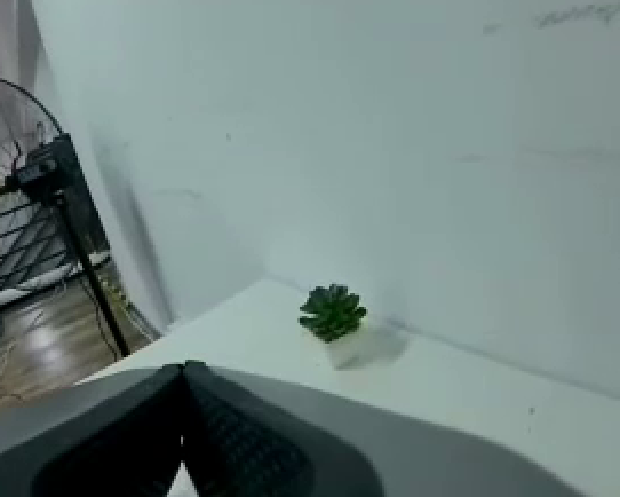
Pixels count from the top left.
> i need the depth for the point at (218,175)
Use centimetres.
59.6 cm
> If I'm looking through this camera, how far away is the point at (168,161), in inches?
28.4 in
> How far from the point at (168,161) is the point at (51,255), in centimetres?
280.1 cm
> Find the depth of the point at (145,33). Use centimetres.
55.0 cm
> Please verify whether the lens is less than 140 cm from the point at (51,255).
Nope
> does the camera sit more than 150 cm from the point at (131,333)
Yep
